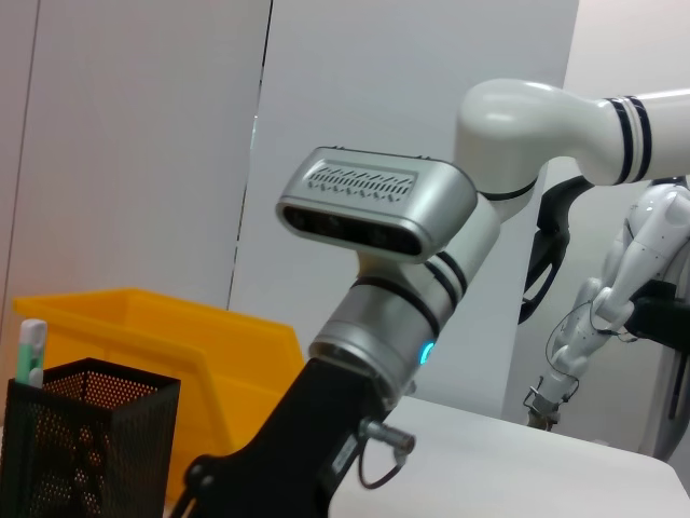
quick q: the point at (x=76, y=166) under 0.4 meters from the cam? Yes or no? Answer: No.
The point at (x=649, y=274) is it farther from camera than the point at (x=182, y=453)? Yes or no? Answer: Yes.
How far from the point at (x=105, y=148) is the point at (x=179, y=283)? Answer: Approximately 0.216 meters.
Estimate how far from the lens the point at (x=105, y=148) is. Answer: Approximately 0.642 meters.
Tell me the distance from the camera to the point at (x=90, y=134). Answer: Approximately 0.620 meters.
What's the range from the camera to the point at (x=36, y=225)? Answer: Approximately 0.579 meters.
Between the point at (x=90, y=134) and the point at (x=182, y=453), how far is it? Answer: Approximately 0.320 meters.
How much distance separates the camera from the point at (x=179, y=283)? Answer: Approximately 0.807 meters.
